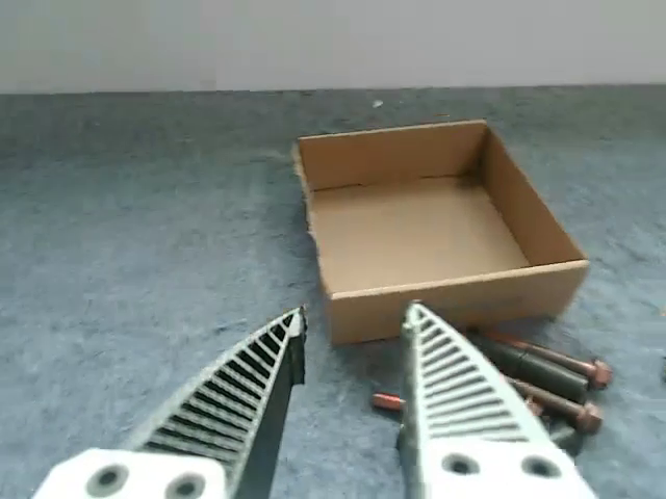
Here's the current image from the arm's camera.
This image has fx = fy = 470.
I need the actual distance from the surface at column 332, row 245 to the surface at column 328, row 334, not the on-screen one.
75 mm
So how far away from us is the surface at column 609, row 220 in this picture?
363 mm
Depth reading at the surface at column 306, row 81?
495 mm
